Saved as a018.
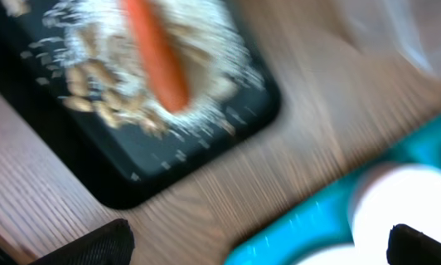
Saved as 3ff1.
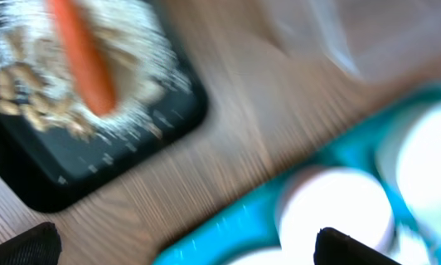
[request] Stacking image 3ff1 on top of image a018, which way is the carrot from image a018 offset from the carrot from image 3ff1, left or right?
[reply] right
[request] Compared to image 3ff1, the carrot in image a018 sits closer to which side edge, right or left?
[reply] right
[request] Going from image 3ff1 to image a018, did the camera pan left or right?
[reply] left
